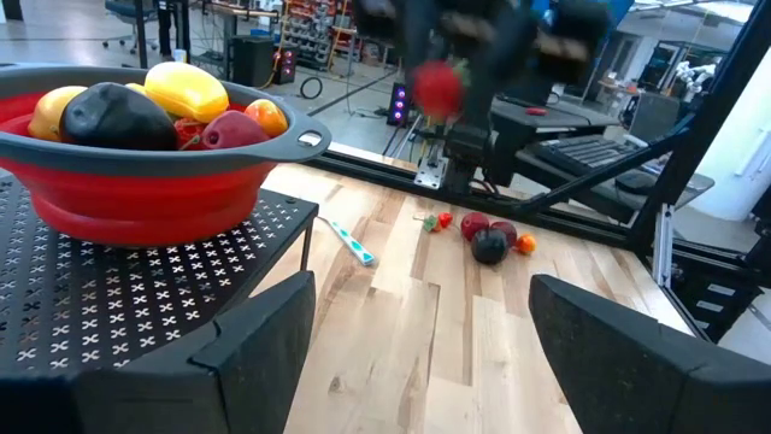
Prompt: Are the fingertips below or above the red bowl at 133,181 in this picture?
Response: below

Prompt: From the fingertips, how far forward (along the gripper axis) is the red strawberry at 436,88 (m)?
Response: ~0.140 m

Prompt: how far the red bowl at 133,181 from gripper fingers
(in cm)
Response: ~15.9 cm

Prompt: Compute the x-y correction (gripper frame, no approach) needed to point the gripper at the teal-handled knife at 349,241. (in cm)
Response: 5.6 cm left / 12.0 cm down

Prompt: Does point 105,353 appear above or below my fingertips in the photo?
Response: below

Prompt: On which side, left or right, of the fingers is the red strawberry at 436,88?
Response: right

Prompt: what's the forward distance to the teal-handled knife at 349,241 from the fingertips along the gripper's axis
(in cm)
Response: ~31.6 cm

